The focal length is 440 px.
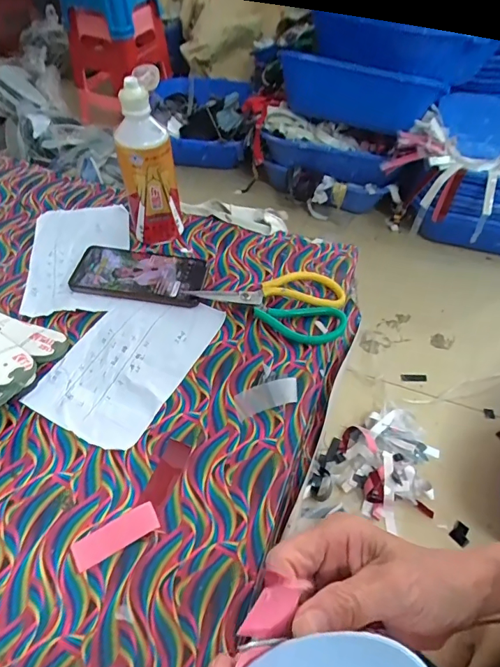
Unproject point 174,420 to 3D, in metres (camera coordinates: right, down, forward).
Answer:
(-0.075, 0.087, 0.437)

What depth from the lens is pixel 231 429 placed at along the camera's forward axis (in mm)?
433

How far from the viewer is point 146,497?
0.391 metres

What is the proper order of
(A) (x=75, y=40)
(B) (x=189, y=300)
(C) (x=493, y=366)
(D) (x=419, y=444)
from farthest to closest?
(A) (x=75, y=40)
(C) (x=493, y=366)
(D) (x=419, y=444)
(B) (x=189, y=300)

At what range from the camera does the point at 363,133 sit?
1.701 metres

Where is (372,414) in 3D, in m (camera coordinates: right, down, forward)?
(0.335, 0.220, 1.191)

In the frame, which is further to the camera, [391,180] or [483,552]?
[391,180]

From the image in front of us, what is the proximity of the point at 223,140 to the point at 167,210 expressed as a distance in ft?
4.671

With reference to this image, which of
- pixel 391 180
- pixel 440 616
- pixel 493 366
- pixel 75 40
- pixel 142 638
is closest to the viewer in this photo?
pixel 440 616

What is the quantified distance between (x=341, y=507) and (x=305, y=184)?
1181 mm

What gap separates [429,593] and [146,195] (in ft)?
1.611

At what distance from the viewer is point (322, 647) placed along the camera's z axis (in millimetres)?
191

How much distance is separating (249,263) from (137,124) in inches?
8.44

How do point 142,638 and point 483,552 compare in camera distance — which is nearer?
point 483,552

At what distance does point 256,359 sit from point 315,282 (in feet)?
0.464

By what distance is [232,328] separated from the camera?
1.697ft

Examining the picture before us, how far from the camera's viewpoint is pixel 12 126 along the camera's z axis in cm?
191.6

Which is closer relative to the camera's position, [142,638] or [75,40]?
[142,638]

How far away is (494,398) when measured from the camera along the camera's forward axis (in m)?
1.307

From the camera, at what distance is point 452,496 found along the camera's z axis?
109.1 cm

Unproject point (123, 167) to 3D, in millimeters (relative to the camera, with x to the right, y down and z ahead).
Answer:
(-152, -200, 526)

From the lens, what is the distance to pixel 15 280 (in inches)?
21.82

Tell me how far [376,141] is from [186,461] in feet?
5.364
